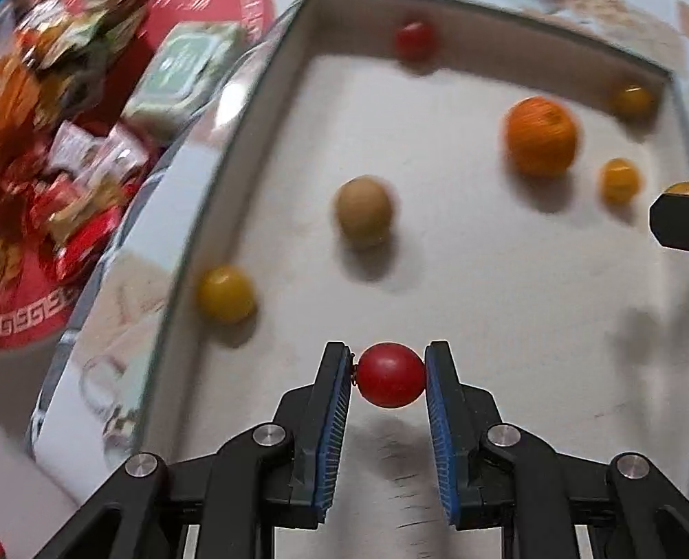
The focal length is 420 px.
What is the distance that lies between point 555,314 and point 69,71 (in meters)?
0.526

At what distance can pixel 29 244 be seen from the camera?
0.405 meters

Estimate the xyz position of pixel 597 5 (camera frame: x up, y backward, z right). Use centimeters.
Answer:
(19.5, -21.7, 17.9)

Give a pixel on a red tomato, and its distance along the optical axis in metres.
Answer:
(392, 374), 0.115 metres

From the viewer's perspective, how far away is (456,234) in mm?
172

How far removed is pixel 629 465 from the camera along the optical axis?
6.1 centimetres

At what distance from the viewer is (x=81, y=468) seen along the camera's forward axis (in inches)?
6.22

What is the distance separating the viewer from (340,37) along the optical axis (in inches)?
8.17

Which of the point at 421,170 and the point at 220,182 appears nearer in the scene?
the point at 220,182

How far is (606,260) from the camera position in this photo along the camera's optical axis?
0.547ft

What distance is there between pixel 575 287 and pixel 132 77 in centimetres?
48.0

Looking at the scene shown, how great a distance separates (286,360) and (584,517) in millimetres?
121

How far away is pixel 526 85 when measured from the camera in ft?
0.641

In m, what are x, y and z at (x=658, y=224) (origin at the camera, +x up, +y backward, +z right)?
(0.017, -0.115, 0.107)

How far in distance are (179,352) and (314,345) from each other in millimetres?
52

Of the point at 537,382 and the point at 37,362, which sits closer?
the point at 537,382

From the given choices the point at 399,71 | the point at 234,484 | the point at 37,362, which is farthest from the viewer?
the point at 37,362

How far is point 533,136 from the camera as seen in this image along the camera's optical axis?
156 millimetres
